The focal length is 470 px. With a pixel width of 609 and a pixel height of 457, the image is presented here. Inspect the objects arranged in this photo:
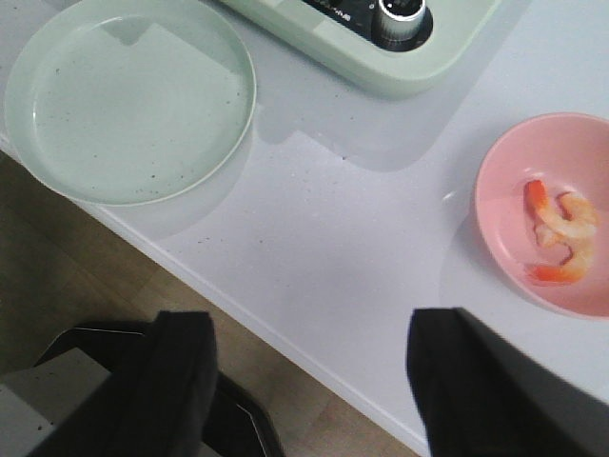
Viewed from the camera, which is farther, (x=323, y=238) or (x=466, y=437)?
(x=323, y=238)

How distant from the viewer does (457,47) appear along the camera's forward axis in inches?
12.81

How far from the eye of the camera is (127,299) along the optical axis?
1.085 m

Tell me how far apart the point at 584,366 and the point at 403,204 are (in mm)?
163

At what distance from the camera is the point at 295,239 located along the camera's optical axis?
343 mm

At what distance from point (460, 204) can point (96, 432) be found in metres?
0.323

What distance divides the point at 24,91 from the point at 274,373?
81.4 centimetres

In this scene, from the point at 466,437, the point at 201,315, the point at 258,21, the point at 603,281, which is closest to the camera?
the point at 466,437

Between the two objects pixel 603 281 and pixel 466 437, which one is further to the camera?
pixel 603 281

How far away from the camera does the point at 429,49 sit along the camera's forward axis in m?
0.324

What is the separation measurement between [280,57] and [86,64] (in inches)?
6.10

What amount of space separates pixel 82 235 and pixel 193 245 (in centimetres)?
90.4

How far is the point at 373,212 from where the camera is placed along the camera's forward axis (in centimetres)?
35.1

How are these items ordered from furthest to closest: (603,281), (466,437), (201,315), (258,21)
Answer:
(258,21)
(603,281)
(201,315)
(466,437)

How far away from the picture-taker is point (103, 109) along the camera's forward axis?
1.199 ft

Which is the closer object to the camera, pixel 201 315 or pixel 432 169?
pixel 201 315

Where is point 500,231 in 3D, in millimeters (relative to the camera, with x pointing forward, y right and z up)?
(338, 142, -10)

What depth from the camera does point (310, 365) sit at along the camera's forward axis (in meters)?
0.319

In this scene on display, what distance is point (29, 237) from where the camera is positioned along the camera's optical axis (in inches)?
44.22

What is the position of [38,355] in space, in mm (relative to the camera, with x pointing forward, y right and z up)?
(1045, -581, -305)

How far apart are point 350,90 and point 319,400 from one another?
80.2cm

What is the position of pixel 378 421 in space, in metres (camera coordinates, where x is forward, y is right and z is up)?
(0.310, 0.050, -0.134)

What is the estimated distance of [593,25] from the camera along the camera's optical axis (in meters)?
0.404
